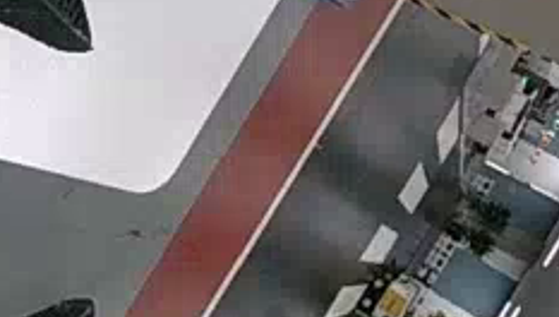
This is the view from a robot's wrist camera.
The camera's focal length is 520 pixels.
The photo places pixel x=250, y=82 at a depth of 2.18 m.
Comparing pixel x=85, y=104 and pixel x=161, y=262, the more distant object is pixel x=161, y=262.
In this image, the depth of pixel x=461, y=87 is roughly 6.26 m.
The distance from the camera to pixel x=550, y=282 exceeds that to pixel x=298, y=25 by 7.47 m.
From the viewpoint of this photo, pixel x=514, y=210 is 13.11 m away.
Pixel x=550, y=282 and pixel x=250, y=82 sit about 9.63 m from each other.
